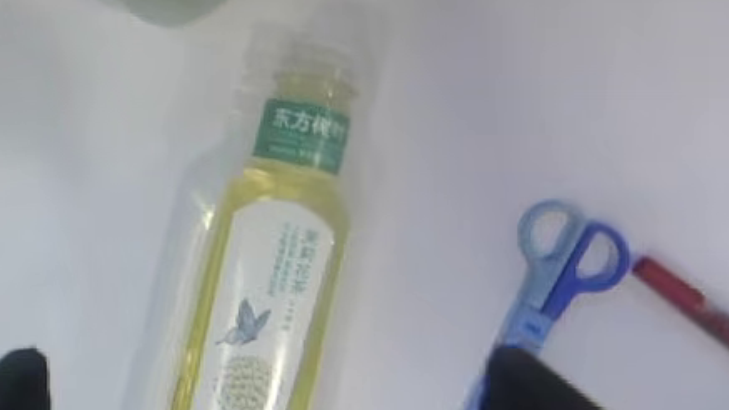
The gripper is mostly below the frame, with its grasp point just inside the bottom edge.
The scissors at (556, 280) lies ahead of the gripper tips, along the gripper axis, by 26 centimeters.
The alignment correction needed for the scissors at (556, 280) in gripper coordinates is 14 centimeters to the right and 11 centimeters down.
